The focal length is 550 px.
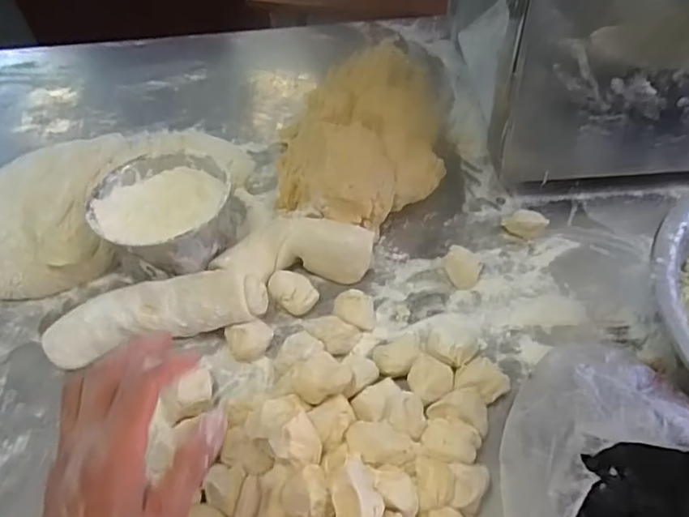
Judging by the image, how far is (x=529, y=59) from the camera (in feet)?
1.827

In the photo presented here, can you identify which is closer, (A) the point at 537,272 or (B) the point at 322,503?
(B) the point at 322,503

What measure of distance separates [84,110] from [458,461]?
31.90 inches

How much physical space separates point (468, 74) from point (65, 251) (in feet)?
2.039

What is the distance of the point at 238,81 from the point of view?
3.084 ft

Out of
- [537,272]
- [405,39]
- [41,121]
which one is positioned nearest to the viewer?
[537,272]

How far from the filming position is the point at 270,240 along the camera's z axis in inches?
24.03

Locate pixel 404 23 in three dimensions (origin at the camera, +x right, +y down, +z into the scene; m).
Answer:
(0.116, -0.458, 1.061)

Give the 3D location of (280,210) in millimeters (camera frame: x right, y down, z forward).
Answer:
(-78, -59, 672)

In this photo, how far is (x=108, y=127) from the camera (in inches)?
34.47

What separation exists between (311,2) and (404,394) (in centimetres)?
147.2

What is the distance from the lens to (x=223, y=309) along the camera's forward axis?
1.782ft

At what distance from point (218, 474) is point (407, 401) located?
171 millimetres

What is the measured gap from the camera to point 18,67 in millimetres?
1020

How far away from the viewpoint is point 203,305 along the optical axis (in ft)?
1.812

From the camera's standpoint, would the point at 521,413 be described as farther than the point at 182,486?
Yes

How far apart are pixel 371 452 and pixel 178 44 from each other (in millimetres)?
880

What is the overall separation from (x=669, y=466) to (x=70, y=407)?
1.394 feet

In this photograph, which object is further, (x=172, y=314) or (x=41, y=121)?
(x=41, y=121)

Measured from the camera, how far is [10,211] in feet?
2.068

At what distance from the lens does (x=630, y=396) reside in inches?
14.08

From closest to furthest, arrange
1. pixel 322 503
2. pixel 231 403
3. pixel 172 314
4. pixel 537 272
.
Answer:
1. pixel 322 503
2. pixel 231 403
3. pixel 172 314
4. pixel 537 272

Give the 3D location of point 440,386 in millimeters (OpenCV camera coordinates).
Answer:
(88, 118, 502)
